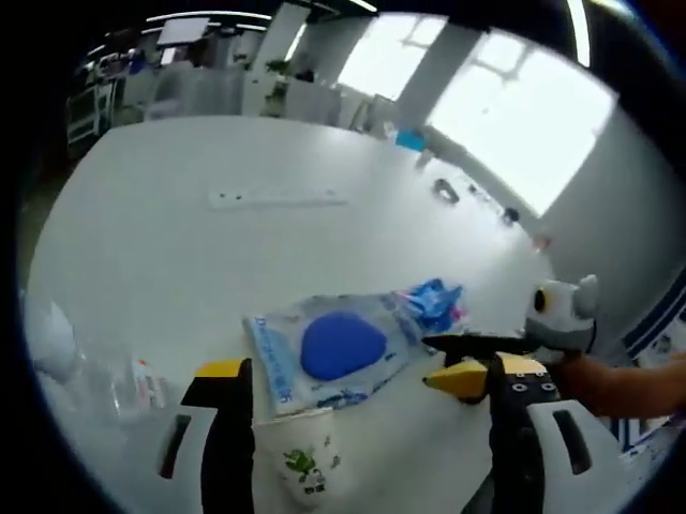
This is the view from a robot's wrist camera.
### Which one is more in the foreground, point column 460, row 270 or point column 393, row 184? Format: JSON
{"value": "point column 460, row 270"}

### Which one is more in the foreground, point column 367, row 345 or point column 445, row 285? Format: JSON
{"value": "point column 367, row 345"}

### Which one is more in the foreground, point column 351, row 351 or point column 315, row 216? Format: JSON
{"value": "point column 351, row 351"}

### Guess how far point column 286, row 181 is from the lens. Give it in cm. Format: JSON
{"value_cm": 44.9}

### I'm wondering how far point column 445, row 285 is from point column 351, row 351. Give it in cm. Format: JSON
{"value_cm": 24.5}

